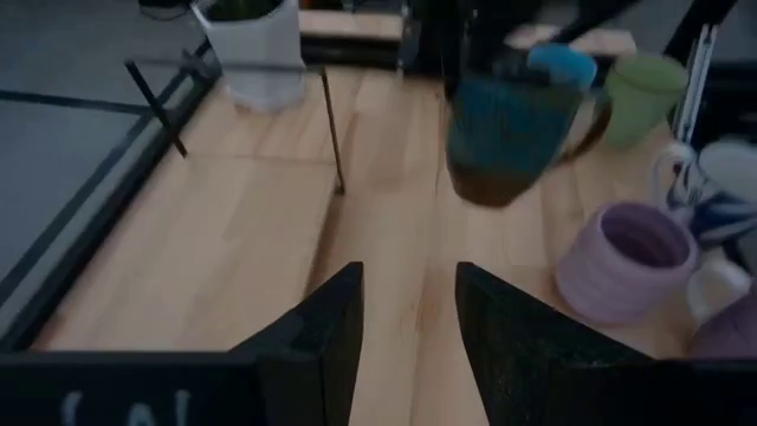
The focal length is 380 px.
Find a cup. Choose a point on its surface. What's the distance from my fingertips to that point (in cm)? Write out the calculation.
Where the fingertips would meet: at (416, 283), depth ~ 11.0 cm
Cup: at (647, 78), depth ~ 48.3 cm
Ahead = object depth - fingertip depth = 48.3 - 11.0 = 37.3 cm
Right of the fingertips ~ 33.0 cm
Down from the fingertips ~ -19.5 cm
Straight-line distance = sqrt(ahead**2 + right**2 + down**2) = sqrt(37.3**2 + 33.0**2 + (-19.5)**2) = 53.5 cm
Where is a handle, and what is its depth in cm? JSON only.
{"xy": [722, 282], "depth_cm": 33.7}
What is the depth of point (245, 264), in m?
0.388
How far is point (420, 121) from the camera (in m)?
0.587
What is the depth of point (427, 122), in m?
0.585
